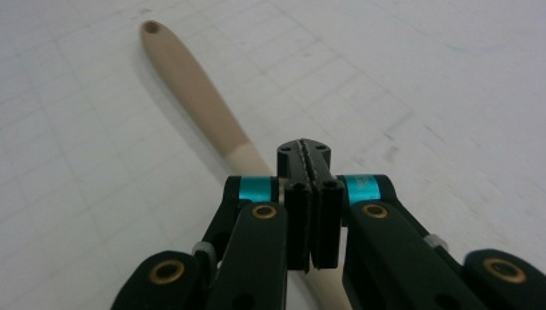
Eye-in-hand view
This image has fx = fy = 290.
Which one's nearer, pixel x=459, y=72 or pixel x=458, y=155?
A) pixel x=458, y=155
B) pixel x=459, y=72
A
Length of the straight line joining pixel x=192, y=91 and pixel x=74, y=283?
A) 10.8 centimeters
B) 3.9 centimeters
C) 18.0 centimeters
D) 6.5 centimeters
A
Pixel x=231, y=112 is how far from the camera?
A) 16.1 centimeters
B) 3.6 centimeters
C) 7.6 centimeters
A
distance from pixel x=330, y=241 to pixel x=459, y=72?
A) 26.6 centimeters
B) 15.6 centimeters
B
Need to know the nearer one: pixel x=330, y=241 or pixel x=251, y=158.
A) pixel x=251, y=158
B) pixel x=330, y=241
B
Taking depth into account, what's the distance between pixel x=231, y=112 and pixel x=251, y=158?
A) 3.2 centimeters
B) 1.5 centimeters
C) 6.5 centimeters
A
